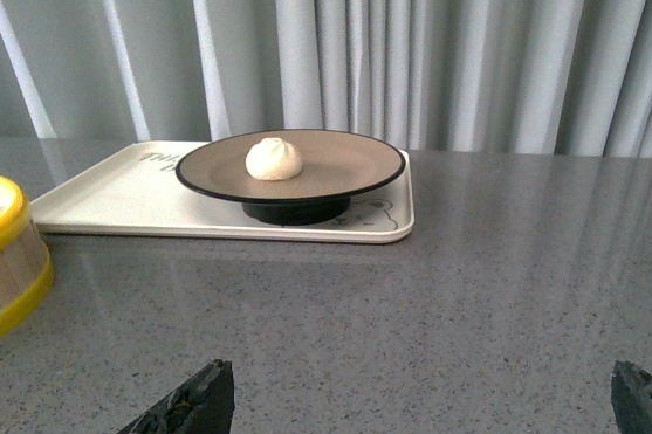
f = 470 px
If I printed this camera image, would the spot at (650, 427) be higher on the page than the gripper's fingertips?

no

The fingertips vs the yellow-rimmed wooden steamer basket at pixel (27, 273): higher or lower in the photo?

lower

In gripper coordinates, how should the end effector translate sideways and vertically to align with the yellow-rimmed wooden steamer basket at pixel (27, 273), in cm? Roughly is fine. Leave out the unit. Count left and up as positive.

[25, -9]

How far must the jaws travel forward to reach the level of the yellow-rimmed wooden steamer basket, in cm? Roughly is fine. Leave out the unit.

20

